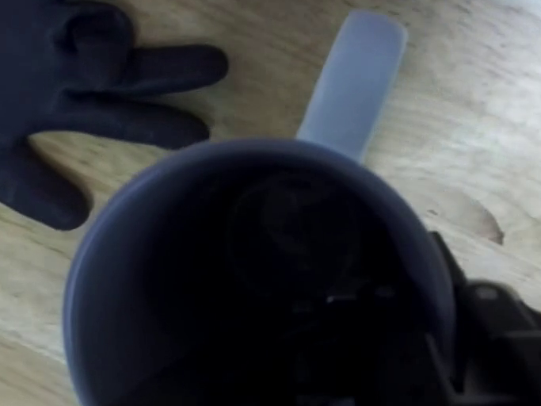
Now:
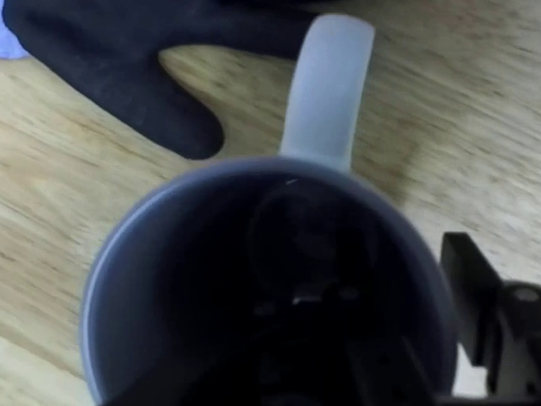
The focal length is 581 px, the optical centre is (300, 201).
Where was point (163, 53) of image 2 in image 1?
[31, 136]
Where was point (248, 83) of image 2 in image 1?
[109, 161]
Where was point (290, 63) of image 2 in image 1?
[145, 144]
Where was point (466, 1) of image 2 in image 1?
[293, 92]
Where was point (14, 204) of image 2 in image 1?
out of view
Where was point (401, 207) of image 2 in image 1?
hidden
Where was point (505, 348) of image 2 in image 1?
on the gripper
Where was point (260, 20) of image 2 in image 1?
[112, 113]
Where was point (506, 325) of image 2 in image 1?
on the gripper
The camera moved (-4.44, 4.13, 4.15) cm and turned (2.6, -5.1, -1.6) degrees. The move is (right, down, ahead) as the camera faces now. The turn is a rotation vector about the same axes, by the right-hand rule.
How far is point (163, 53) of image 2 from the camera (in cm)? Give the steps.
Same point in image 1: (31, 136)
Lens distortion: small
Without the rotation = (31, 136) rotated by (-2.6, 5.1, 1.6) degrees = (94, 158)
Disparity in y = 158 - 53 = 105 px
Pixels from centre = 158 - 201 = -43 px
Depth = (focal length * move down - pixels from centre * move ahead) / disparity = (581 * 4.13 - (-43) * 4.15) / 105 = (2399.53 - (-178.45)) / 105 = 2577.98 / 105 = 24.6 cm
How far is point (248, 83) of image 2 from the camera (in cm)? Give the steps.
Same point in image 1: (109, 161)
Lens distortion: small
Without the rotation = (109, 161) rotated by (-2.6, 5.1, 1.6) degrees = (166, 184)
Disparity in y = 184 - 83 = 101 px
Pixels from centre = 184 - 201 = -17 px
Depth = (focal length * move down - pixels from centre * move ahead) / disparity = (581 * 4.13 - (-17) * 4.15) / 101 = (2399.53 - (-70.55)) / 101 = 2470.08 / 101 = 24.5 cm
